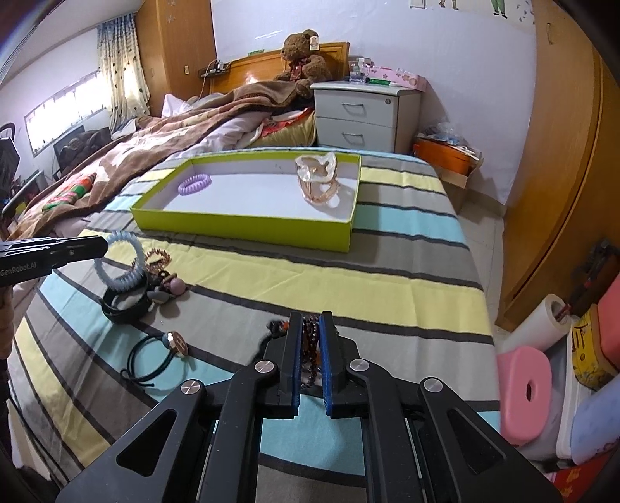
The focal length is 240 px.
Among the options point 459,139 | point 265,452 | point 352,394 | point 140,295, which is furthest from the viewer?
point 459,139

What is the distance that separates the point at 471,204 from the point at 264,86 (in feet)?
4.368

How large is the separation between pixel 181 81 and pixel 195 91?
189mm

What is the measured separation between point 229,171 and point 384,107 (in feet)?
2.487

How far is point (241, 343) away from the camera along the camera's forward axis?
0.508 feet

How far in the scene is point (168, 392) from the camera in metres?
0.126

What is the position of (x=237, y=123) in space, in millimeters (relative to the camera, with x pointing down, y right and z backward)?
(-533, -276, -790)

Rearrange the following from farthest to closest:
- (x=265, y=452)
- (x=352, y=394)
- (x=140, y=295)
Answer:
(x=140, y=295) > (x=265, y=452) > (x=352, y=394)

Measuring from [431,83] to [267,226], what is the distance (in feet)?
4.352

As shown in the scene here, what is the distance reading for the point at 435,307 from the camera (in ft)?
0.532

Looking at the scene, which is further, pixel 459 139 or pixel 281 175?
pixel 459 139

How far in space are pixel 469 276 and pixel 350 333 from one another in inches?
4.84

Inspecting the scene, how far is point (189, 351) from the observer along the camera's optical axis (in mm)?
150

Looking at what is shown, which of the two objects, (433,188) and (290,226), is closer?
(290,226)

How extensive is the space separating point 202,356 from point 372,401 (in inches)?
5.13

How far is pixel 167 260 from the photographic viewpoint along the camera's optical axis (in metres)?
0.217

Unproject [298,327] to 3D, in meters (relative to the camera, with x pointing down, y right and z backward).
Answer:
(0.031, -0.004, -0.104)

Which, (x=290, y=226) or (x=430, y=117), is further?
(x=430, y=117)

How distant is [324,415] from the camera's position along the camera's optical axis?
118mm

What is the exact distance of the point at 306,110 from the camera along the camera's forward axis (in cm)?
100.3

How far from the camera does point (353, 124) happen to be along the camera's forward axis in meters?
0.897

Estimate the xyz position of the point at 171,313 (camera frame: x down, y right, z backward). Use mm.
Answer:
(45, -115, -173)

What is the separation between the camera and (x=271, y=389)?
7.0cm
